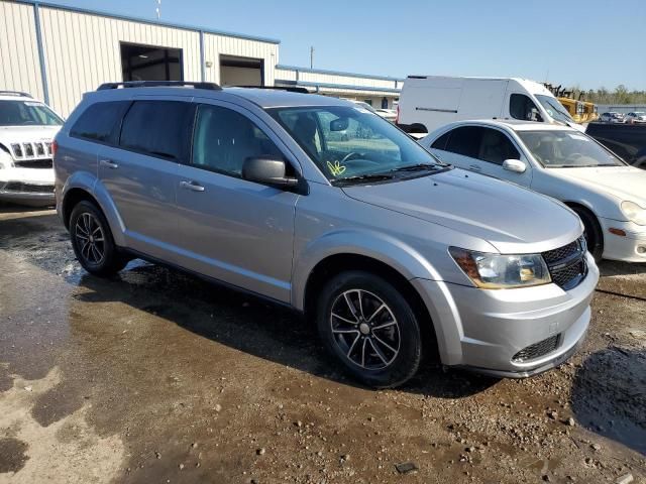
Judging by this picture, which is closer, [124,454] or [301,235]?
[124,454]

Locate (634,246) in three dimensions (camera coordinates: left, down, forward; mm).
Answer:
(-3173, 46, 5336)

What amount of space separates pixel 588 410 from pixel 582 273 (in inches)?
33.1

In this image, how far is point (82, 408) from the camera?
3.15m

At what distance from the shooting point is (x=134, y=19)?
2114cm

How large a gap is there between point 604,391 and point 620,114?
5609cm

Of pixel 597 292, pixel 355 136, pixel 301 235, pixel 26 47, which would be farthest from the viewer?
pixel 26 47

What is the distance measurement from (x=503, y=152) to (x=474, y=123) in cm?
68

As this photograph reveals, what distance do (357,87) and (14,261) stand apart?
3582 centimetres

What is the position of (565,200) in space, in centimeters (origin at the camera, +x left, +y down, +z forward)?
(-267, -46, 576)

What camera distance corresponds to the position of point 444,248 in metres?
2.92

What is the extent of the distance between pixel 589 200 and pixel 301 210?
3.67m

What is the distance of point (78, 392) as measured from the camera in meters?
3.32

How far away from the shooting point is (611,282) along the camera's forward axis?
17.9 feet

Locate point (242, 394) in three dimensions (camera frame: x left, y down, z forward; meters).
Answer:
(0.51, 0.97, 3.31)

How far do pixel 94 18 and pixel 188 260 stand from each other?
19.5m

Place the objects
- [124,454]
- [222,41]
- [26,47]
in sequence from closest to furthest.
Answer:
[124,454], [26,47], [222,41]

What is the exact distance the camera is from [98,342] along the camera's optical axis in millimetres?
4023

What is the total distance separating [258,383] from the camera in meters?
3.44

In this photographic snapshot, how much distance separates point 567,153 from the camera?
6613 millimetres

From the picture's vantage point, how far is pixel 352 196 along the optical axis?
3.32 meters

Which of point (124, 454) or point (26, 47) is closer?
point (124, 454)
